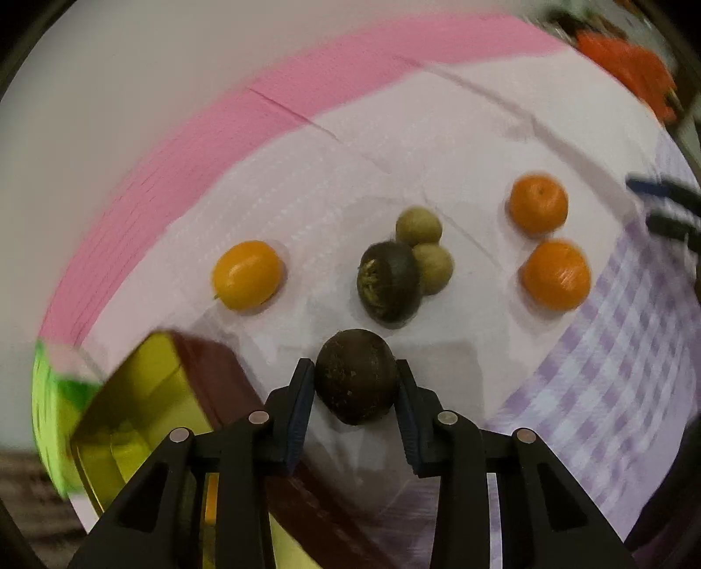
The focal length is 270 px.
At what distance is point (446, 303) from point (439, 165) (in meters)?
0.10

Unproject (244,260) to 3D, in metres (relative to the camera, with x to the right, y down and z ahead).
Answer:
(-0.057, -0.019, 0.135)

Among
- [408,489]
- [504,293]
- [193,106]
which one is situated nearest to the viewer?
[408,489]

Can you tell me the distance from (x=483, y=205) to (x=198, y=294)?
0.653ft

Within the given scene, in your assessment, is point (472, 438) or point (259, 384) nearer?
point (472, 438)

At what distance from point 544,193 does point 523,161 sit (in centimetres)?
6.3

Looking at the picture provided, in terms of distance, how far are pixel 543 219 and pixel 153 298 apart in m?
0.27

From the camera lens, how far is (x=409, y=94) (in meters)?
0.19

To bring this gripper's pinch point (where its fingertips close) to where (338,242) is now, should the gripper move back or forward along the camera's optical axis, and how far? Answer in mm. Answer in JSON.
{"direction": "forward", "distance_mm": 29}

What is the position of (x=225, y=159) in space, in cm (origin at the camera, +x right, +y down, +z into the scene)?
(-11.3, -12.2, 20.0)

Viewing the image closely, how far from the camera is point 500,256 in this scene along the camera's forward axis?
0.14 m

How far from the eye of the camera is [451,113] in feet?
0.59

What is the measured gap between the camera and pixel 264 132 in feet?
0.67

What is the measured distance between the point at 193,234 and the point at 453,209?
18.9 centimetres

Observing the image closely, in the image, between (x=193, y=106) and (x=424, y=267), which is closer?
(x=424, y=267)

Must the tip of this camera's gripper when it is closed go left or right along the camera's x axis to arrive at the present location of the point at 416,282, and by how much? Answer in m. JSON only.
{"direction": "right", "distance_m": 0.030}

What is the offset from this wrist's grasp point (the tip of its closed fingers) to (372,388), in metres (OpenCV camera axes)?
(0.008, 0.001, -0.030)

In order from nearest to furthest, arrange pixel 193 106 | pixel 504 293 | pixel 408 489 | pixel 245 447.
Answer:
1. pixel 245 447
2. pixel 408 489
3. pixel 504 293
4. pixel 193 106

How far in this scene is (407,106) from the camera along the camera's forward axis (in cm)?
18.9

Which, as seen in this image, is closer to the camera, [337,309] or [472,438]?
[472,438]

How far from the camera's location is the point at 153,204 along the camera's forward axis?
20.4 cm

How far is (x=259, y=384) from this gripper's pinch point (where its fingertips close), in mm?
54

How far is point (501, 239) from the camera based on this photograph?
14.5 cm

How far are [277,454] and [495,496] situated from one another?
0.12 m

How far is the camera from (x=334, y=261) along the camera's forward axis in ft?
0.51

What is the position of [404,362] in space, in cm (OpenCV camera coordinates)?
(2.3, 2.9, 11.5)

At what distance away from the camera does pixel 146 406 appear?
130mm
